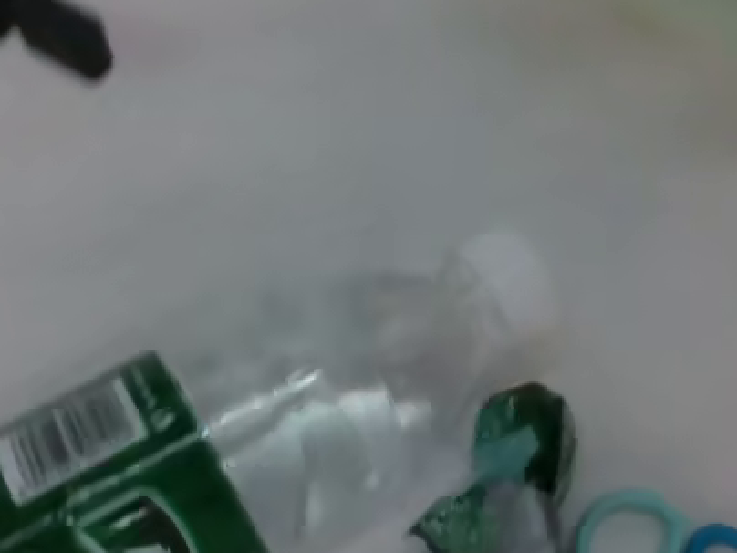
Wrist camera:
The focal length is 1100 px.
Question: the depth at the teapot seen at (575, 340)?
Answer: I don't see any teapot in this image.

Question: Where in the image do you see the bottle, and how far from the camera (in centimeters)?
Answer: (192, 468), 25.7 cm

